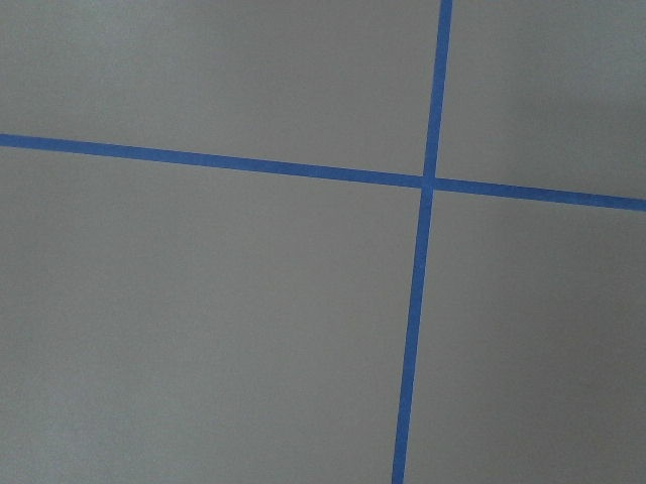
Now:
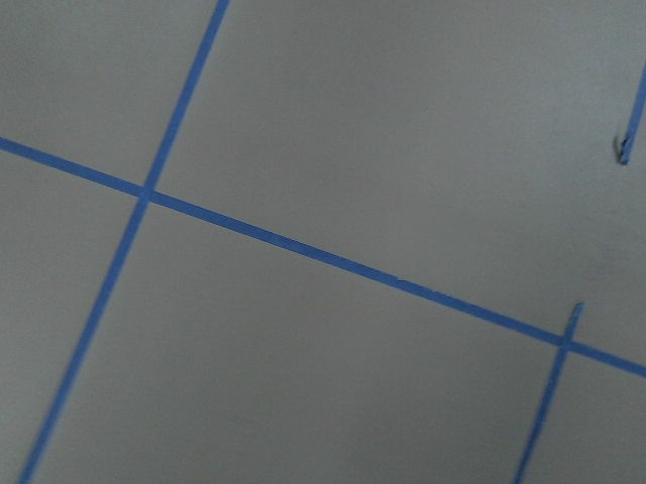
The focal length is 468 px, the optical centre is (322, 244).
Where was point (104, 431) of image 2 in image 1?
[446, 423]
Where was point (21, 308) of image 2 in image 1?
[337, 323]
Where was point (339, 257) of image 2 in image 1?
[637, 200]
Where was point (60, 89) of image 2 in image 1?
[315, 97]
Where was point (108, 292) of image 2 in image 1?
[416, 290]
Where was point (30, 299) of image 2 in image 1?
[344, 313]
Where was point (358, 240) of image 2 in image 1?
out of view
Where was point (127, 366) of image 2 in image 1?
[452, 357]
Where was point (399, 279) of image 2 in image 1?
out of view
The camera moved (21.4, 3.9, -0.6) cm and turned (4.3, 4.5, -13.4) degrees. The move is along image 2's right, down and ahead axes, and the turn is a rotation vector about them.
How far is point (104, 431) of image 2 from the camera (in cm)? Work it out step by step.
In image 1: (446, 423)
Lens distortion: small
With the camera's turn undone = (446, 423) rotated by (-4.3, -4.5, 13.4) degrees = (362, 482)
Shift in x = 362 - 104 = 258 px
Pixels from centre = 362 - 322 = 40 px
Depth = (focal length · move right - pixels from centre · move ahead) / shift = (468 · 21.4 - 40 · (-0.6)) / 258 = (10015.2 - (-24)) / 258 = 10039.2 / 258 = 38.9 cm
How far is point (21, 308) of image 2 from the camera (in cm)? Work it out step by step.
In image 1: (337, 323)
Lens distortion: small
With the camera's turn undone = (337, 323) rotated by (-4.3, -4.5, 13.4) degrees = (277, 357)
Shift in x = 277 - 21 = 256 px
Pixels from centre = 277 - 322 = -45 px
Depth = (focal length · move right - pixels from centre · move ahead) / shift = (468 · 21.4 - (-45) · (-0.6)) / 256 = (10015.2 - 27) / 256 = 9988.2 / 256 = 39.0 cm
